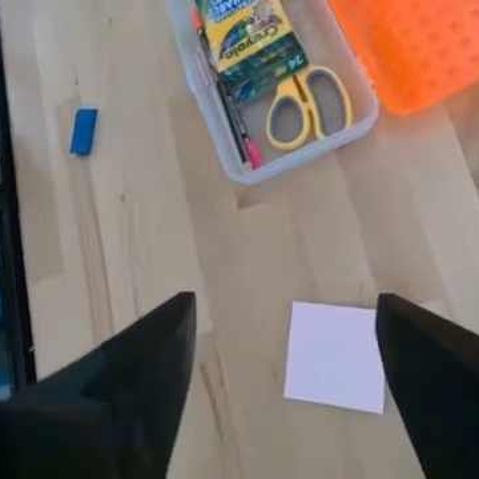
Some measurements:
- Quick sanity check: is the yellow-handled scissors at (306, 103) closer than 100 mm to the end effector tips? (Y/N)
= N.
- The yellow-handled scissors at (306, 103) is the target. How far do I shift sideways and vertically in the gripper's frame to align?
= Right 39 mm and up 35 mm.
